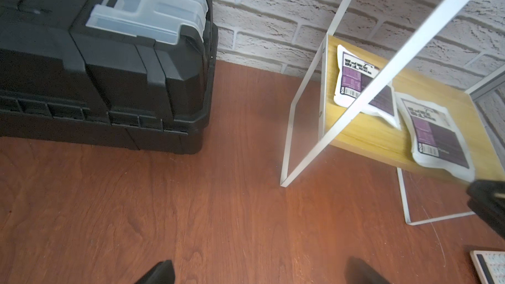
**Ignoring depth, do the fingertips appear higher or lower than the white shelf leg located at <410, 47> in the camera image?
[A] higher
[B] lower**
B

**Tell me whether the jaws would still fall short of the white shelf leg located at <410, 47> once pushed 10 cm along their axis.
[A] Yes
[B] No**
B

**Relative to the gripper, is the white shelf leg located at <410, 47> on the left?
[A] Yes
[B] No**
B

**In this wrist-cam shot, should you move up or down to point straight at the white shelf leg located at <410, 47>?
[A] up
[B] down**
A

